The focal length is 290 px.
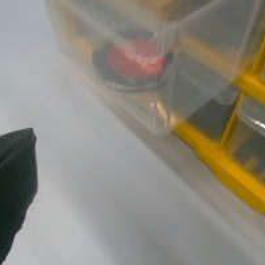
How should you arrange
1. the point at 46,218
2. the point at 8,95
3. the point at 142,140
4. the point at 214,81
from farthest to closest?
the point at 8,95 → the point at 142,140 → the point at 46,218 → the point at 214,81

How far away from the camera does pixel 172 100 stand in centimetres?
15.5

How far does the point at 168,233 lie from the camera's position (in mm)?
257

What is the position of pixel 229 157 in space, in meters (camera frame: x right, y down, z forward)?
(0.091, 0.024, 0.273)

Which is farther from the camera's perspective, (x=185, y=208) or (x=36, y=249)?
(x=185, y=208)

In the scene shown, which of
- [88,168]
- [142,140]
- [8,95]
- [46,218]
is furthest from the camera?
[8,95]

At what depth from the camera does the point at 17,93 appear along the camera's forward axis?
14.22 inches

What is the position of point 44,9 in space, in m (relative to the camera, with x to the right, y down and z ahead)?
(-0.147, -0.205, 0.478)

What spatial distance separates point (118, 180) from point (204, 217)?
89 millimetres

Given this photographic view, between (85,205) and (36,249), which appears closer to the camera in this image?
(36,249)

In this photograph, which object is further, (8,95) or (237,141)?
(8,95)

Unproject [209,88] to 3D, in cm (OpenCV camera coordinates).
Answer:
(4.7, -2.7, 17.7)

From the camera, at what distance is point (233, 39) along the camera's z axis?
155 millimetres

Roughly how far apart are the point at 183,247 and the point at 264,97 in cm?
14.1

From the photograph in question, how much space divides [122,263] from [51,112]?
18.7cm

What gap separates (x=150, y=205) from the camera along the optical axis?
0.273 metres

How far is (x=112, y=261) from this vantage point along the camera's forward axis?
244 millimetres

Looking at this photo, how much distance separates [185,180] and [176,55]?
0.604 feet

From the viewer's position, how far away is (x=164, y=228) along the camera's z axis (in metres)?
0.260

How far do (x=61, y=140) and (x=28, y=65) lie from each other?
0.459ft

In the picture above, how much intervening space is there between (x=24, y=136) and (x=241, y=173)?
227 millimetres

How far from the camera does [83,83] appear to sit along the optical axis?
1.221ft

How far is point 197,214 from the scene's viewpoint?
0.268m
